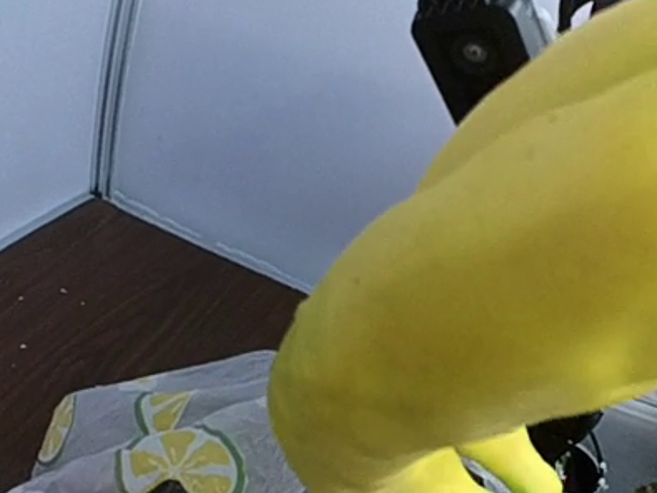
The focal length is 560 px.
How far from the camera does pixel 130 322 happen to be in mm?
663

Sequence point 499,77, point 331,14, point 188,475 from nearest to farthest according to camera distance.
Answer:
1. point 499,77
2. point 188,475
3. point 331,14

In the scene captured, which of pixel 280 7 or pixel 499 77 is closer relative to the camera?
pixel 499 77

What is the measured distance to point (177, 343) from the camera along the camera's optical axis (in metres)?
0.65

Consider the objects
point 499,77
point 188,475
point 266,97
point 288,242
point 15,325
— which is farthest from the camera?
point 288,242

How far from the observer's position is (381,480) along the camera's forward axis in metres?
0.11

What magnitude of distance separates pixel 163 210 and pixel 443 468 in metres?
0.84

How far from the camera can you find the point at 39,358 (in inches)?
22.39

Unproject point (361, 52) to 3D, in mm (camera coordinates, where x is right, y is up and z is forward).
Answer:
(40, 252, 701)

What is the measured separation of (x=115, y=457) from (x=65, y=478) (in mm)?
33

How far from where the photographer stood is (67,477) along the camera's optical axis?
231 mm

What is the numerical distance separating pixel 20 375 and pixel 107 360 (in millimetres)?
103

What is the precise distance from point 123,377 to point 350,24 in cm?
51.0

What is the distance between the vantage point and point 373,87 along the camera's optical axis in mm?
715

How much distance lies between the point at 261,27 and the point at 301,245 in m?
0.32

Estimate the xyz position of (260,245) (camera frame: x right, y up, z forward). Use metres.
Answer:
(-0.106, 0.001, 0.868)

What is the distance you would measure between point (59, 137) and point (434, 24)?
0.77m

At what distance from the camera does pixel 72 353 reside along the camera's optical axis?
1.936ft

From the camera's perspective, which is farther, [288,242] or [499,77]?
[288,242]

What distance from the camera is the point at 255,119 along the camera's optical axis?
78.9 centimetres

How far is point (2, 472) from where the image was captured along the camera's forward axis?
0.44 m

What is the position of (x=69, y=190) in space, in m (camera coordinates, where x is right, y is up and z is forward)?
(-0.427, 0.087, 0.855)

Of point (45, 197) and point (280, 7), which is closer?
point (280, 7)
